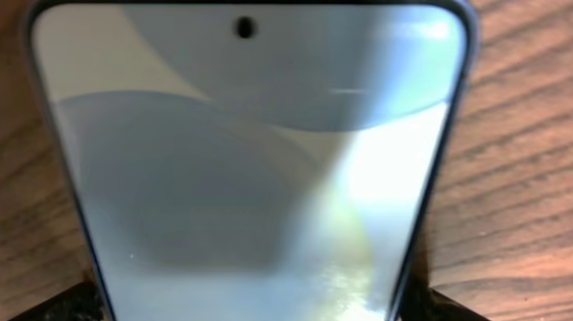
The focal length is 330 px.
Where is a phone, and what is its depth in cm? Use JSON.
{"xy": [249, 116], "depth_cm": 6.1}
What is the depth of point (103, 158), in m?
0.066
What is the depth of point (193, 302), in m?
0.085
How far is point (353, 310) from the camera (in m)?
0.086
